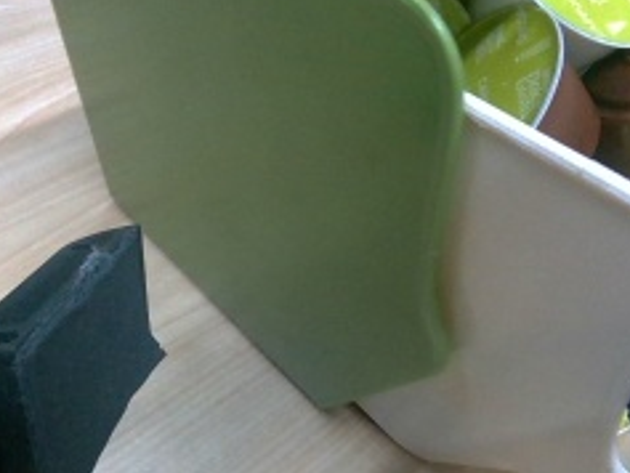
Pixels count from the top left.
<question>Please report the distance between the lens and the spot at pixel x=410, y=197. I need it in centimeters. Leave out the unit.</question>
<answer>9.1</answer>
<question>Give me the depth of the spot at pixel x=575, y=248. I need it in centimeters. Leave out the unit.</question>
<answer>7.0</answer>
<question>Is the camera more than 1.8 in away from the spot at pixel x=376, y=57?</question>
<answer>Yes.</answer>
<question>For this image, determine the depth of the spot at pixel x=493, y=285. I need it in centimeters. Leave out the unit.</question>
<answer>8.2</answer>
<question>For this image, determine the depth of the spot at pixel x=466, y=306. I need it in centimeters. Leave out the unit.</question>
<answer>9.0</answer>
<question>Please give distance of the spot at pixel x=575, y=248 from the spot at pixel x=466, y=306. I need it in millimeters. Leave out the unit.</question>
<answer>23</answer>
